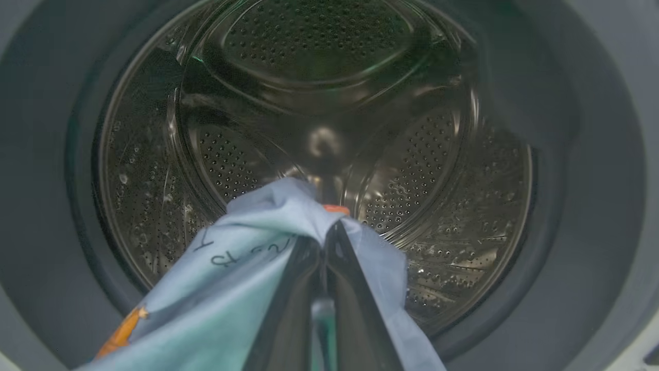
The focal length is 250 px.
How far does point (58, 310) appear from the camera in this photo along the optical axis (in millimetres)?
130

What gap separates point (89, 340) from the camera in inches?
5.67

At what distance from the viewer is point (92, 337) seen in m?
0.148

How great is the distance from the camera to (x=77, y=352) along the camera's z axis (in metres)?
0.135

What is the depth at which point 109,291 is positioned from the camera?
0.175 m

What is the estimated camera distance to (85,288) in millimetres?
153

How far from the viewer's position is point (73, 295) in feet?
0.467
